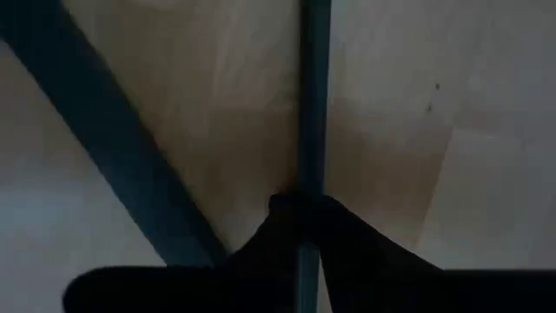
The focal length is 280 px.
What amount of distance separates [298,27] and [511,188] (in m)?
0.088

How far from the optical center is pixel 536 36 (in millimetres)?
82

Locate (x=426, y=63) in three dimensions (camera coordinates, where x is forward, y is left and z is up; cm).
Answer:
(8.4, -4.4, 2.9)

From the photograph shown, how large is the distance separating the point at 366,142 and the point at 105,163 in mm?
86

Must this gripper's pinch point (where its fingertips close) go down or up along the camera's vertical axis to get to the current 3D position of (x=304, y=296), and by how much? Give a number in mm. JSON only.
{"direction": "down", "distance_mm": 31}

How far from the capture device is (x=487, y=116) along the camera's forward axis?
3.44 inches

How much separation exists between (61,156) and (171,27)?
0.057 m

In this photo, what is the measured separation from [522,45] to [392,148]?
4.7cm

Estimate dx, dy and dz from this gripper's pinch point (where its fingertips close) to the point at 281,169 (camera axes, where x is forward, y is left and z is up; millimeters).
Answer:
(-16, 10, 16)

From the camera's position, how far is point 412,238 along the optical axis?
99mm

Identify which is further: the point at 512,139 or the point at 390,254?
the point at 512,139

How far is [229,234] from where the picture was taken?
0.326 feet

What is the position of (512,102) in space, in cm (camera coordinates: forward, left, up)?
(8.6, -7.2, 1.8)

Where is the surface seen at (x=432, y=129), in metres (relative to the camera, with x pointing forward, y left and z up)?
(0.089, -0.048, 0.010)

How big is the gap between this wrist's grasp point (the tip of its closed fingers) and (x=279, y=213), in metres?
0.025

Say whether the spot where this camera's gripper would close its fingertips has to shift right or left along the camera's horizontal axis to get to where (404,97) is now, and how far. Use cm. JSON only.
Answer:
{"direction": "right", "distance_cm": 2.8}

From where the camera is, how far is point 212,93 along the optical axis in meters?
0.087

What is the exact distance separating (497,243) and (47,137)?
158 mm

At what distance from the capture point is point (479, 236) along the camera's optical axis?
9.8cm

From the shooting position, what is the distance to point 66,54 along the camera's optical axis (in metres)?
0.084

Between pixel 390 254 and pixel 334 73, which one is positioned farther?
pixel 334 73

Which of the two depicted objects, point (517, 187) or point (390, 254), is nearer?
point (390, 254)

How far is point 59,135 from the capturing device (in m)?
0.091

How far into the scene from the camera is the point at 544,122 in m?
0.088
